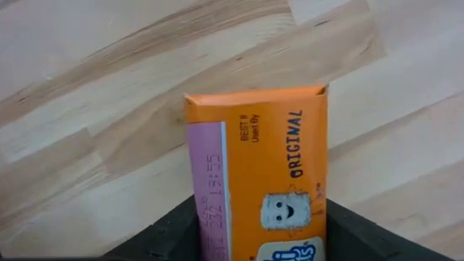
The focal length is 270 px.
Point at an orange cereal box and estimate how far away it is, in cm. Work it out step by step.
Pixel: (258, 129)
Edge pixels: (195, 196), (324, 193)
Apparent size = sqrt((324 - 195)**2 + (196 - 193)**2) = 129 px
Real size ~ 3.8 cm
Depth = focal length * real size / apparent size = 270 * 3.8 / 129 = 8.0 cm
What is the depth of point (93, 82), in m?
0.197
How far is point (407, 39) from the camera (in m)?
0.187
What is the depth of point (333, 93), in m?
0.194
